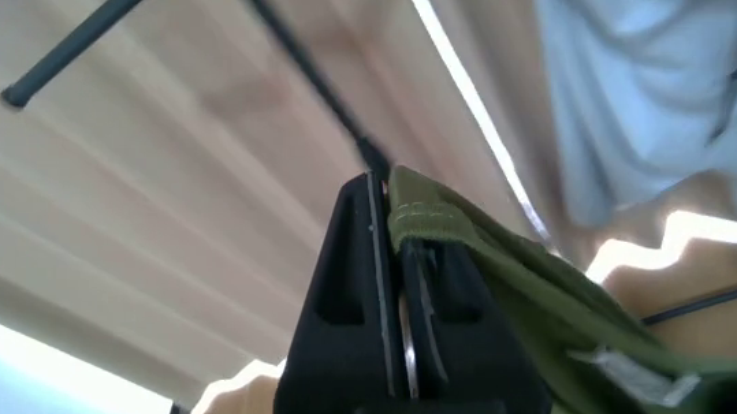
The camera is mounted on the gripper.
> Compute the depth of pixel x=408, y=107 in camera coordinates.
89.0 cm
> I want to know how far pixel x=257, y=316 is from the camera.
136.4 cm
> Estimate depth: pixel x=293, y=104.
84.7 cm
> What's the as-the-crow-flies distance from pixel x=104, y=347 to pixel x=118, y=253?
51.1 cm
> How much depth separates pixel x=118, y=253 from pixel x=104, y=347?
30.5 cm
> At what distance from the camera does pixel x=77, y=111 appear?
81.0 cm
